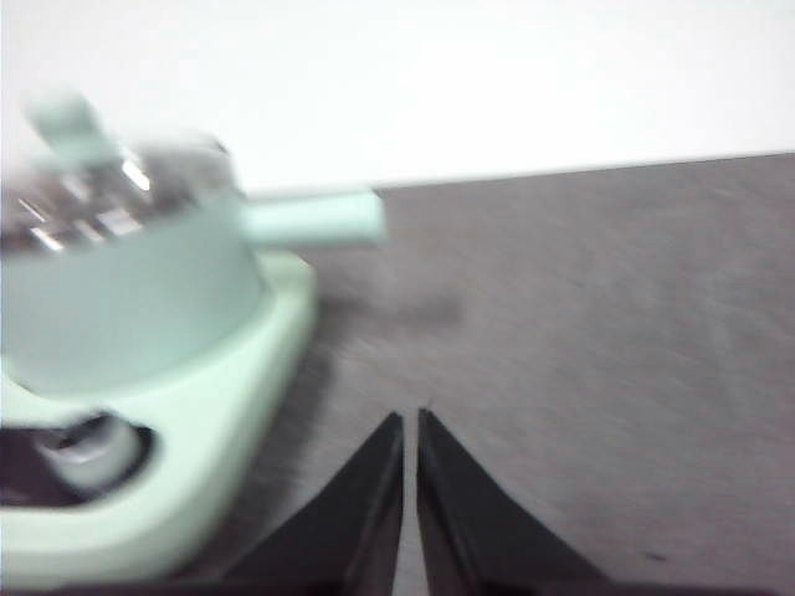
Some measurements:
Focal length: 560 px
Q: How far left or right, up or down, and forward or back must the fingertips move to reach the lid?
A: 0.179 m to the left, 0.010 m up, 0.181 m forward.
